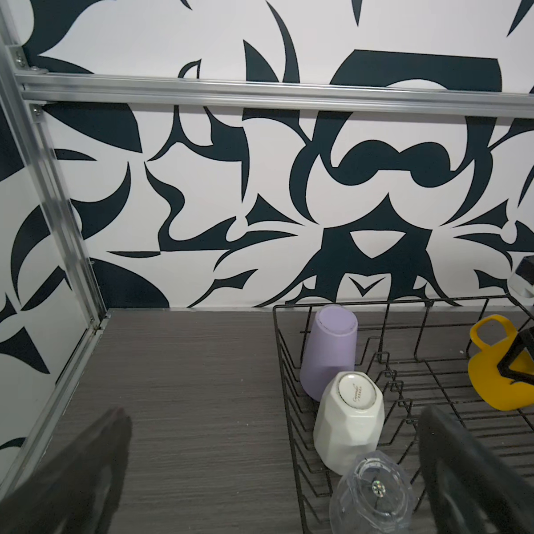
> How long is it, the white mug @ (350, 416)?
End to end, the white mug @ (350, 416) spans about 12.5 cm.
> The yellow mug @ (507, 394) is how far from the camera?
The depth at the yellow mug @ (507, 394) is 40.7 cm.
> Checking: how far is the yellow mug @ (507, 394) from the white mug @ (350, 416)?
A string stretched from the yellow mug @ (507, 394) to the white mug @ (350, 416) would measure 24.7 cm.
> Depth estimate for the lilac tumbler, please.
The estimated depth of the lilac tumbler from the camera is 41.6 cm.
> Guess how far the white mug @ (350, 416) is from the lens.
The camera's distance to the white mug @ (350, 416) comes out to 33.3 cm.
